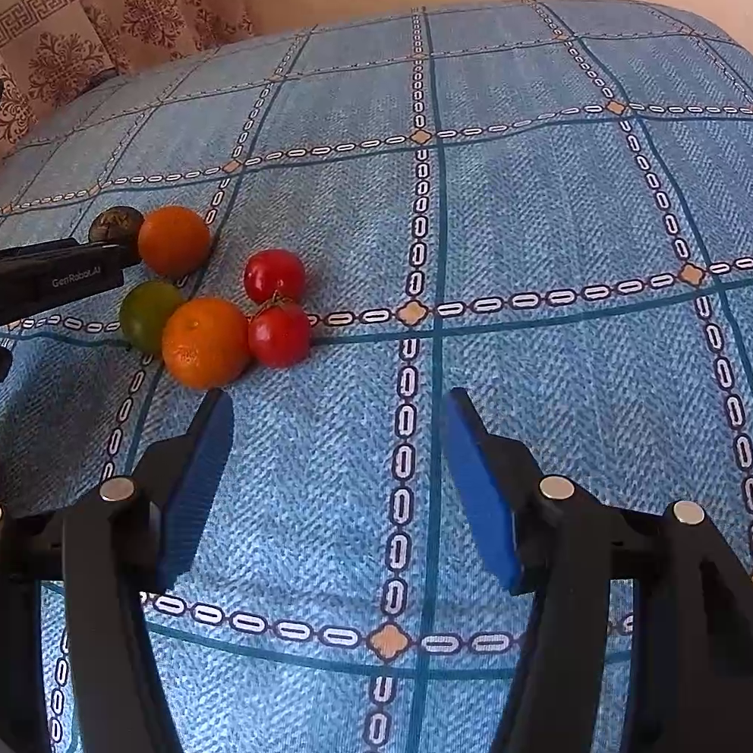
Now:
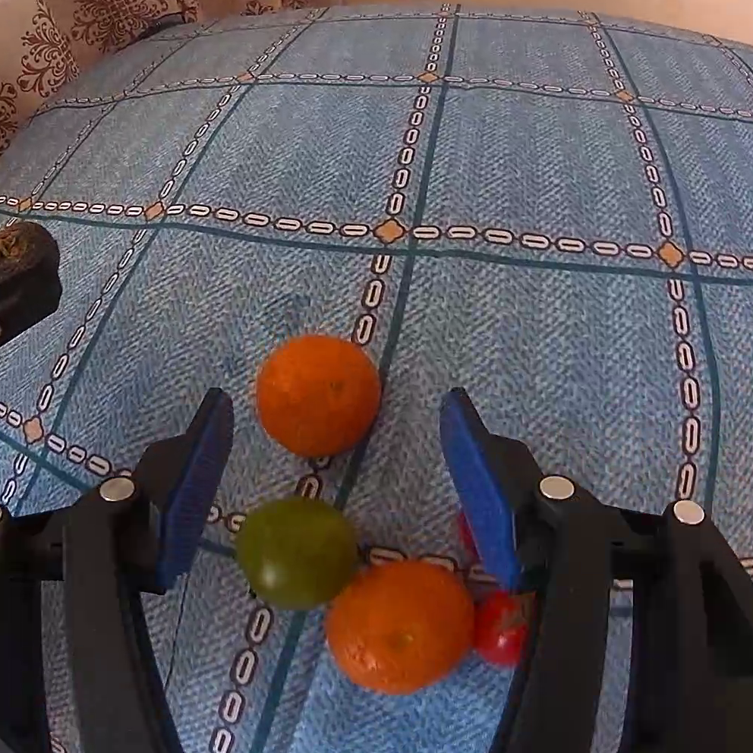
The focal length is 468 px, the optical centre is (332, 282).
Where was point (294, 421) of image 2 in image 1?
[154, 246]
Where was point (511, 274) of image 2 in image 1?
[301, 170]
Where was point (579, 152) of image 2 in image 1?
[365, 97]
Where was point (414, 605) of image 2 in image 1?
[200, 306]
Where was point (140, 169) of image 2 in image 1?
[85, 170]
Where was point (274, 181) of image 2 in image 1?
[167, 157]
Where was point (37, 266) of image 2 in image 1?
moved
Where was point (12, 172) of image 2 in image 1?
out of view
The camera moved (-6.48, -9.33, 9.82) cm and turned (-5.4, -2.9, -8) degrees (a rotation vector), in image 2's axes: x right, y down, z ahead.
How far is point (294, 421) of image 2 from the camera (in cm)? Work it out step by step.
Same point in image 1: (154, 246)
Lens distortion: too large to triangulate
Depth by eye: about 13.2 cm
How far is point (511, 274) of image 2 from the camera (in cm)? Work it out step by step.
Same point in image 1: (301, 170)
Lens distortion: too large to triangulate
Depth by eye: about 17.8 cm
